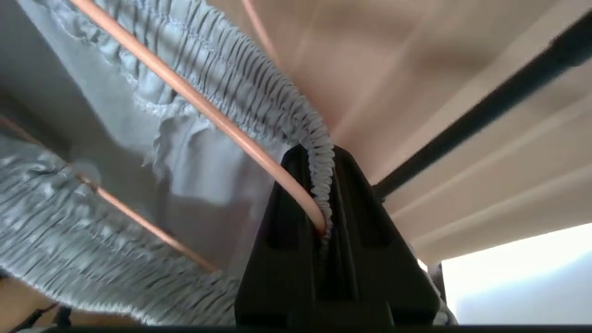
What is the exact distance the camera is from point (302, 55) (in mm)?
525

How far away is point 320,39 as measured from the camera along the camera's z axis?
0.49m

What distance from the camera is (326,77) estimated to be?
1.872ft

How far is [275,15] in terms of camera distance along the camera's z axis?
1.530 feet
